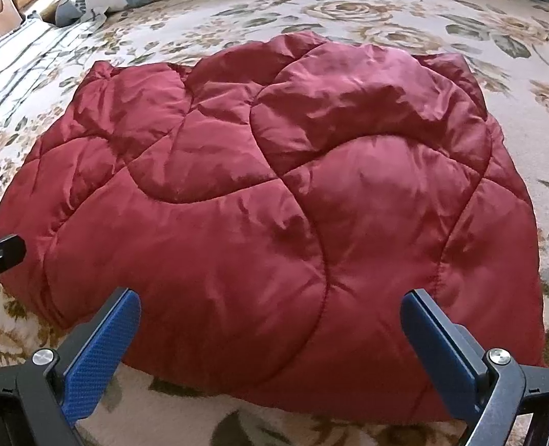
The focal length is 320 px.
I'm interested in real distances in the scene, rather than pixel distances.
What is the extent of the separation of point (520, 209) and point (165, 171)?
229 mm

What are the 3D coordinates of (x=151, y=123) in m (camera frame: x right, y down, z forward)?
(-0.100, -0.080, 0.234)

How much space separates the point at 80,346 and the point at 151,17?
886 mm

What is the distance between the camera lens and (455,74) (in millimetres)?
219

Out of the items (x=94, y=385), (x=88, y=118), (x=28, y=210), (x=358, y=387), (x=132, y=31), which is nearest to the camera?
(x=94, y=385)

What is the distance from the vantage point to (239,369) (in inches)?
5.82

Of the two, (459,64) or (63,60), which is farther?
(63,60)

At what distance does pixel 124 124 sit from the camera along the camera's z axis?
24.4cm

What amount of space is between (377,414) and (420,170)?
139 millimetres

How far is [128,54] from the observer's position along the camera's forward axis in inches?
21.95

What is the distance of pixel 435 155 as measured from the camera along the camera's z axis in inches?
7.06

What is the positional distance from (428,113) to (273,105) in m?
0.111

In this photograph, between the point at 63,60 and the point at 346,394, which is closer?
the point at 346,394

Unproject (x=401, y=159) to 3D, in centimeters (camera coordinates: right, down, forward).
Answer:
(7.6, -3.7, 17.5)

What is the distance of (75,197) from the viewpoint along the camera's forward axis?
8.16 inches

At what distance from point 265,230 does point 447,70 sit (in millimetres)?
216

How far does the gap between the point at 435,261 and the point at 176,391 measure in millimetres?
191

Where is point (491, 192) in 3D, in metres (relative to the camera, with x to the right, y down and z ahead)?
(0.135, -0.016, 0.162)

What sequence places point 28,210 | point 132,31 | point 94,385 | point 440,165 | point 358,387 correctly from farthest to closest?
point 132,31 → point 28,210 → point 440,165 → point 358,387 → point 94,385

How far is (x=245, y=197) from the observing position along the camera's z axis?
6.78 inches

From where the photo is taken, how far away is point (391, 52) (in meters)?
0.228

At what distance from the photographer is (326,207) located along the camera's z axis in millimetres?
164

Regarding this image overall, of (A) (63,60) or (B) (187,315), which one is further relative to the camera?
(A) (63,60)
